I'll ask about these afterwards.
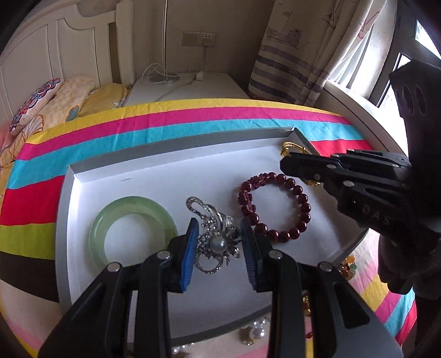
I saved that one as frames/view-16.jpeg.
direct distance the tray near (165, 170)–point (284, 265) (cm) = 15
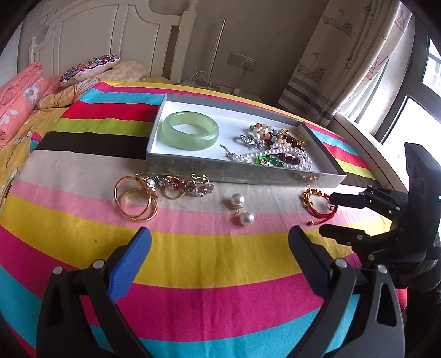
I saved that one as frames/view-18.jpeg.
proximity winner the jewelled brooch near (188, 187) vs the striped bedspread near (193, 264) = striped bedspread
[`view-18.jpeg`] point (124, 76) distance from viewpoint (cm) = 63
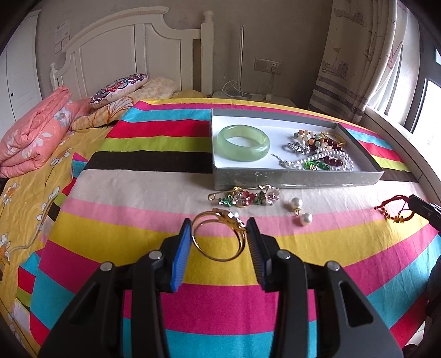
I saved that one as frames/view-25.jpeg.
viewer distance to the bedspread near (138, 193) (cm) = 18
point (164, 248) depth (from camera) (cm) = 9
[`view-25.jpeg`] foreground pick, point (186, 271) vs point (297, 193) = point (186, 271)
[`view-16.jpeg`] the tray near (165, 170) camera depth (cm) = 18
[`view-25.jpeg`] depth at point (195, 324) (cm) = 9
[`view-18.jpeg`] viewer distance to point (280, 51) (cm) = 80
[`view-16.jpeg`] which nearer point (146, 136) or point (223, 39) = point (146, 136)
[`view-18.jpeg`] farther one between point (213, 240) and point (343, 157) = point (343, 157)
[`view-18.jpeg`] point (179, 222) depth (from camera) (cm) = 14
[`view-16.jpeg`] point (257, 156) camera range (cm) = 21
